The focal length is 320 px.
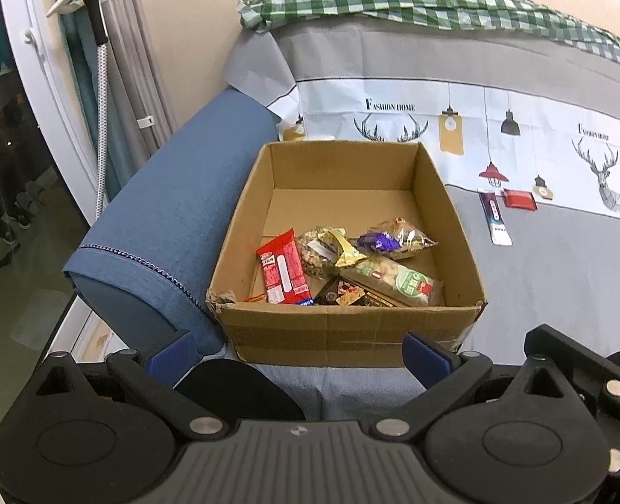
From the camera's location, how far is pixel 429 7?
0.556m

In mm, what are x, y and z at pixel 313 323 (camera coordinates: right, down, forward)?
(4, 70, 304)

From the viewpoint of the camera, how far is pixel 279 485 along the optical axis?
0.138 feet

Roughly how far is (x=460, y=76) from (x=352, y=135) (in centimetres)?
32.4

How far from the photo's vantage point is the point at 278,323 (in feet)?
1.013

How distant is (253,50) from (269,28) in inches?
2.68

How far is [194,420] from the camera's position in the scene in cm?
5.8

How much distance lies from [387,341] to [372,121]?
1.919 ft

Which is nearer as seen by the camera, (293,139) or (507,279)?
(507,279)

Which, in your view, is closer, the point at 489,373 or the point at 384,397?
the point at 489,373

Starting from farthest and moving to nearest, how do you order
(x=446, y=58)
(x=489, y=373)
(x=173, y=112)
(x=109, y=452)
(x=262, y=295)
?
(x=173, y=112)
(x=446, y=58)
(x=262, y=295)
(x=489, y=373)
(x=109, y=452)

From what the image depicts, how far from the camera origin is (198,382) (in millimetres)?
368

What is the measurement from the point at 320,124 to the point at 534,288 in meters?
0.599

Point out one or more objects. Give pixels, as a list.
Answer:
- cardboard box (349, 244)

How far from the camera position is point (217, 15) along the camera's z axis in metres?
0.753

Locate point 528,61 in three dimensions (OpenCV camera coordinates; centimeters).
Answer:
(57.3, -49.7, 56.6)

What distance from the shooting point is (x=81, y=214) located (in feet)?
3.163

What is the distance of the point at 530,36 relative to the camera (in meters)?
0.531
